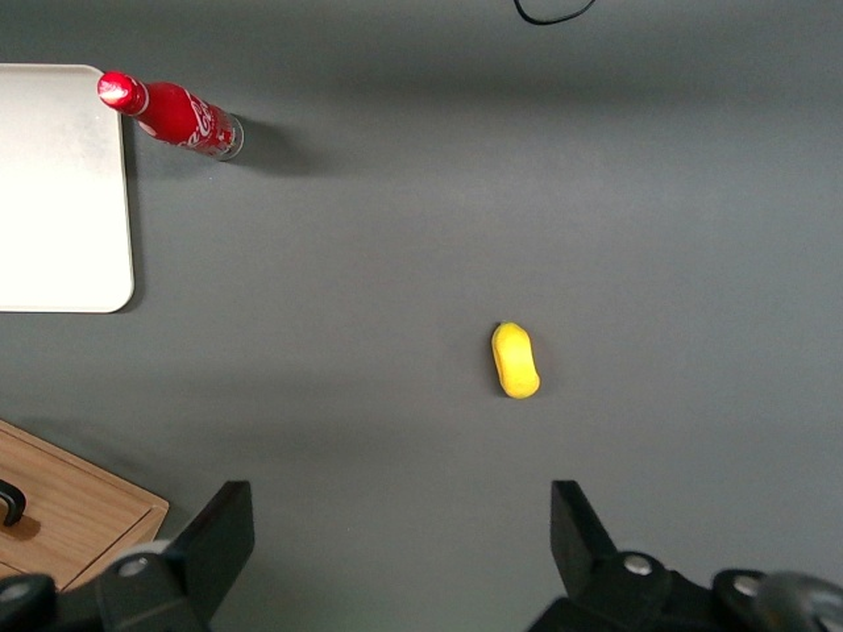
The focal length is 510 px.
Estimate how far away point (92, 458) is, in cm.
61.4
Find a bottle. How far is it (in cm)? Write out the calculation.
Position in the image: (171, 115)
Edge pixels: (161, 140), (179, 85)
Size in pixels = √((179 − 161)² + (140 − 85)²) = 58 px
True size ≈ 5.0 cm
Depth = focal length × true size / size in pixels = 510 × 5.0 / 58 = 44.0 cm
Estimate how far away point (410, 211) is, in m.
0.568
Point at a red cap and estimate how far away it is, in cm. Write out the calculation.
Position in the image: (121, 92)
Edge pixels: (115, 109), (129, 76)
Size in pixels = √((129 − 115)² + (109 − 76)²) = 36 px
True size ≈ 2.7 cm
Depth = focal length × true size / size in pixels = 510 × 2.7 / 36 = 38.2 cm
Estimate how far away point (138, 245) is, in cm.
57.5
